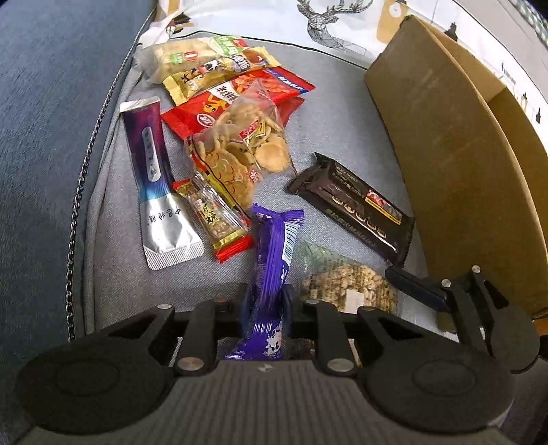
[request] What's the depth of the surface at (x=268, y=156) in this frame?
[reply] Roughly 181 mm.
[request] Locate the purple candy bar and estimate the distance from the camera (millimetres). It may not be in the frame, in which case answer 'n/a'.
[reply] (x=274, y=253), 148 mm
